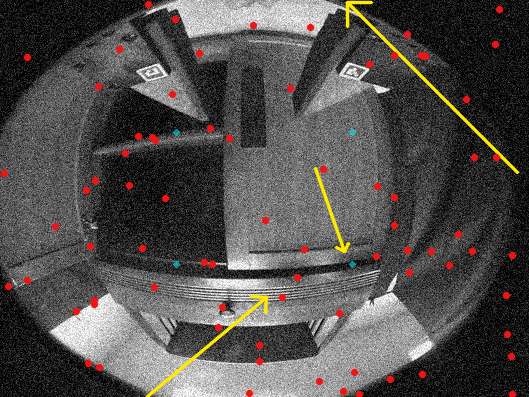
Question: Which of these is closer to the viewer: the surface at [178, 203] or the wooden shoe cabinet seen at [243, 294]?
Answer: The wooden shoe cabinet seen at [243, 294]

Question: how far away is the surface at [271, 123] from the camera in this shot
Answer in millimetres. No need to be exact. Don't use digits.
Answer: Two hundred twenty-three millimetres

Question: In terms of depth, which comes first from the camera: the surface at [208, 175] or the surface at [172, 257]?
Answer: The surface at [172, 257]

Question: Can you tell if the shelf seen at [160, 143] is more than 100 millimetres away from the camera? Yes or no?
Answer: Yes

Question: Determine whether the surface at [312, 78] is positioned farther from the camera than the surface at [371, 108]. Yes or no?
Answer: No

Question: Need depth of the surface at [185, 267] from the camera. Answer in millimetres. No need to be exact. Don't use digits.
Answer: Two hundred forty-seven millimetres

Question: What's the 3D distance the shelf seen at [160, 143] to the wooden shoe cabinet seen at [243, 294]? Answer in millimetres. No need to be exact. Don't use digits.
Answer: Two hundred ninety-three millimetres

